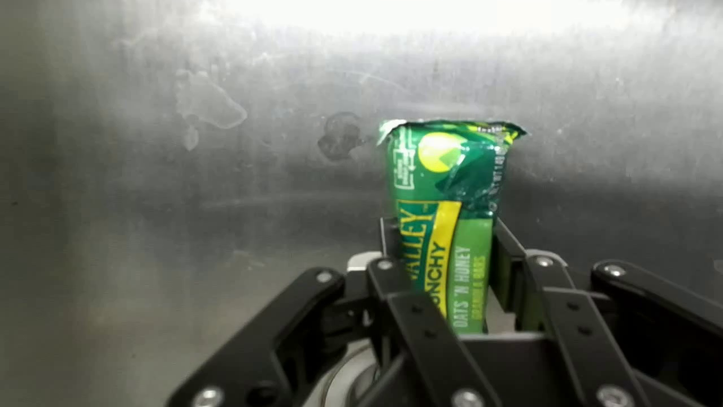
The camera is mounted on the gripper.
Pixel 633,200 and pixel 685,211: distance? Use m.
0.024 m.
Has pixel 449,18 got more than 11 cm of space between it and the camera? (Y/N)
Y.
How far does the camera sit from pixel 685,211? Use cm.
19.4 cm.
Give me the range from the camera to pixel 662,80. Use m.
0.179 m.
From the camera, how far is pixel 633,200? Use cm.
19.5 cm.
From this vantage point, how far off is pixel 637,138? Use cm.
18.7 cm.
